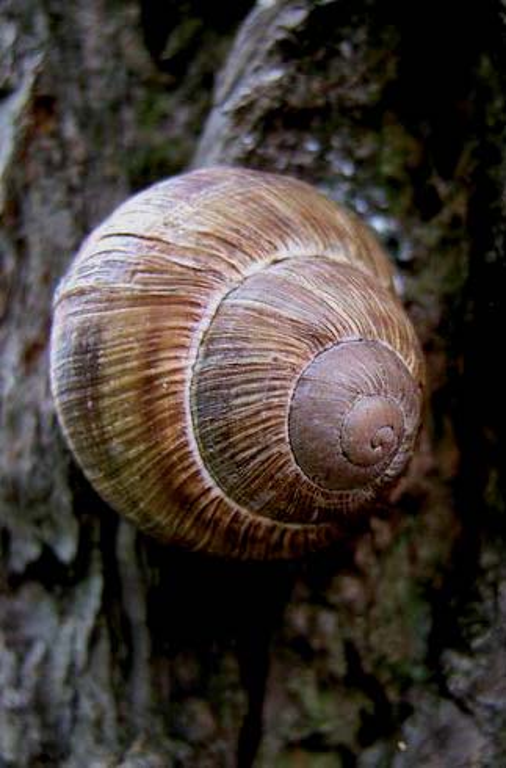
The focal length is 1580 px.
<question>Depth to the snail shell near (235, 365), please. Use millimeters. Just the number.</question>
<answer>141</answer>
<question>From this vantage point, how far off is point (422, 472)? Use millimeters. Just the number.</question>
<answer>165</answer>
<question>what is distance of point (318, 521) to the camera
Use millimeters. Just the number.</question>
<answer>147</answer>
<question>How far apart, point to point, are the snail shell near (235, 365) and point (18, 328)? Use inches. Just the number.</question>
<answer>1.5</answer>
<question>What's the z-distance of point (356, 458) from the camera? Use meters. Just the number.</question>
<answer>0.140</answer>
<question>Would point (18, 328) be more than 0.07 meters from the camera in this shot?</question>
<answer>Yes.</answer>
